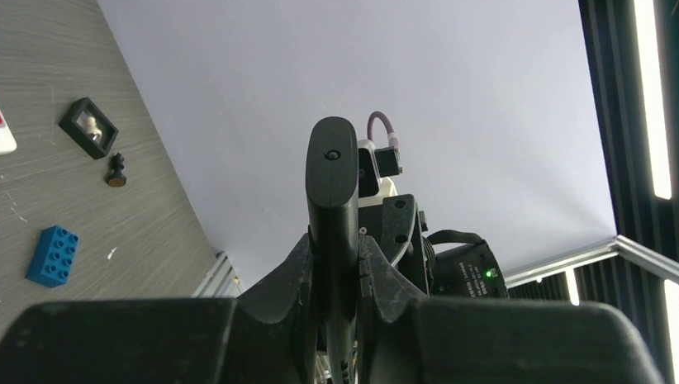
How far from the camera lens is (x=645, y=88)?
196.4 cm

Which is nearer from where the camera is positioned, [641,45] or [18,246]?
[18,246]

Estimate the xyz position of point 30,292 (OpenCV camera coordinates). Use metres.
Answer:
(-0.333, 0.109, 0.381)

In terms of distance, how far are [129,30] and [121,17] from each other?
0.087 ft

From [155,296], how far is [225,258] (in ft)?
0.918

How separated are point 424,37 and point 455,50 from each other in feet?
0.241

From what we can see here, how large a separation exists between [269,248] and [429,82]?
0.523 m

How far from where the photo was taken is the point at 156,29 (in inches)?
28.43

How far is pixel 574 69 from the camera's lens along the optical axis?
2.531 feet

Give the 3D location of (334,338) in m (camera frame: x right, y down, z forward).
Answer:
(-0.002, 0.052, 0.127)

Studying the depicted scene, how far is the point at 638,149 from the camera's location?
84.69 inches

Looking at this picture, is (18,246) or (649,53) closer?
(18,246)

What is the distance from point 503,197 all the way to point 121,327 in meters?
0.907

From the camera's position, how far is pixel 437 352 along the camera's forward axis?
3.1 cm

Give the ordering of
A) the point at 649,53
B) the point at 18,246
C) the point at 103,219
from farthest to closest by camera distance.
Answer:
the point at 649,53
the point at 103,219
the point at 18,246

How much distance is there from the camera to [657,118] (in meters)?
1.962

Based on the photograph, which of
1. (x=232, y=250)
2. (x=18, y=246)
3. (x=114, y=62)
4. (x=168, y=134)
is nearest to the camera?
(x=18, y=246)

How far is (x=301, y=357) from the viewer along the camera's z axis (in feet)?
0.242

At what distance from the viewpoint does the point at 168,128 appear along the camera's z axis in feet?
2.517

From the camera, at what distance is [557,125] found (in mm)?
802

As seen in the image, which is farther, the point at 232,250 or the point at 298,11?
the point at 232,250

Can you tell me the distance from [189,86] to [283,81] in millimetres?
198

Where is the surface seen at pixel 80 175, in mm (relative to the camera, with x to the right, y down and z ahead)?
(-368, -23, 503)
